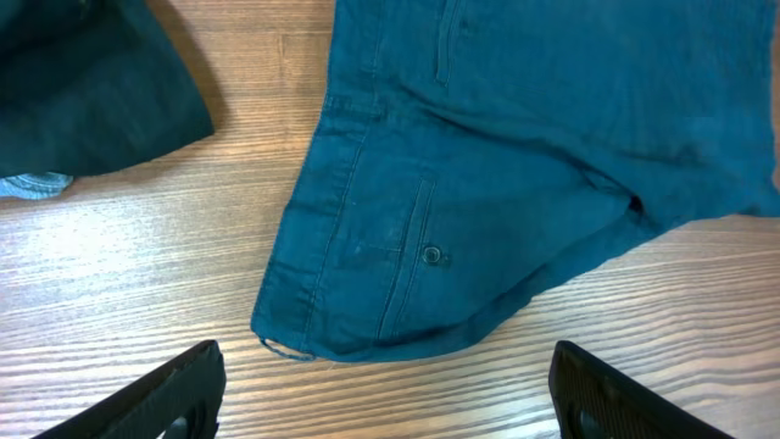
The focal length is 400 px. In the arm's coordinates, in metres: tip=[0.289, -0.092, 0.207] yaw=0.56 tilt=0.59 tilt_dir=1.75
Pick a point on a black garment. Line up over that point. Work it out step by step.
Black garment: at (104, 107)
Going straight down, the gripper lands at: (320, 286)
Offset right in the picture: about -0.136 m
Offset up in the picture: about 0.111 m
Picture right, in the arm's axes = (cos(yaw), sin(yaw)) = (cos(0.56), sin(0.56)) = (0.847, 0.531)
Picture up, in the arm's axes = (-sin(yaw), cos(yaw)) = (-0.531, 0.847)
Move = offset right * picture right + offset up * picture up = -0.136 * (0.847, 0.531) + 0.111 * (-0.531, 0.847) = (-0.174, 0.022) m
Target = tip + move = (0.289, -0.092) + (-0.174, 0.022) = (0.115, -0.070) m
Length of the move = sqrt((-0.174)^2 + 0.022^2) = 0.175 m
Lined up already (within 0.02 m)? 0.175 >= 0.02, so no
